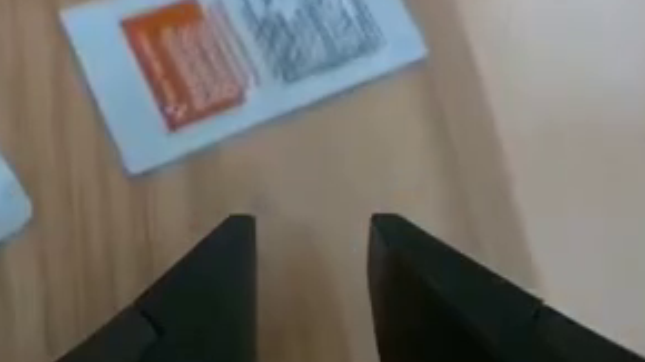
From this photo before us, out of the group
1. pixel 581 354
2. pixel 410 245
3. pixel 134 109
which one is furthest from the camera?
pixel 134 109

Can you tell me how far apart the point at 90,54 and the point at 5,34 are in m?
0.014

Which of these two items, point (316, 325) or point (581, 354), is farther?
point (316, 325)

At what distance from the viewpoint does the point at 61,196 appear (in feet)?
0.355

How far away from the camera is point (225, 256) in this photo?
0.088 metres

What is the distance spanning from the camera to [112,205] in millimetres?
111

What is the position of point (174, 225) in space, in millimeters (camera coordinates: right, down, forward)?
(-24, 7, 114)

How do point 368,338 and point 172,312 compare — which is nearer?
point 172,312

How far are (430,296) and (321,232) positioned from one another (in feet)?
0.142

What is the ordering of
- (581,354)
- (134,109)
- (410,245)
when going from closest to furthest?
1. (581,354)
2. (410,245)
3. (134,109)

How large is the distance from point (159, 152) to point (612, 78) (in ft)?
0.330

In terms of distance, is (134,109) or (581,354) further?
(134,109)

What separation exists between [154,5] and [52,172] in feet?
0.116

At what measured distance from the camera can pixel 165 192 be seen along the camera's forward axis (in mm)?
115

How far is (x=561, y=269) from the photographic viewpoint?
139 millimetres

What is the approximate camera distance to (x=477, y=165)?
0.139m

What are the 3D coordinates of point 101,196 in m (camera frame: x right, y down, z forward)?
(-0.035, 0.002, 0.111)

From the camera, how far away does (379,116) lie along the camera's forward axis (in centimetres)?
13.4

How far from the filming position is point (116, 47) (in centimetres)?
11.9

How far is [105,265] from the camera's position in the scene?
0.108 m

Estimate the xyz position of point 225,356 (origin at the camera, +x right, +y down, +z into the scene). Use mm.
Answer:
(-10, 17, 70)

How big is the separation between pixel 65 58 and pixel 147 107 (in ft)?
0.052
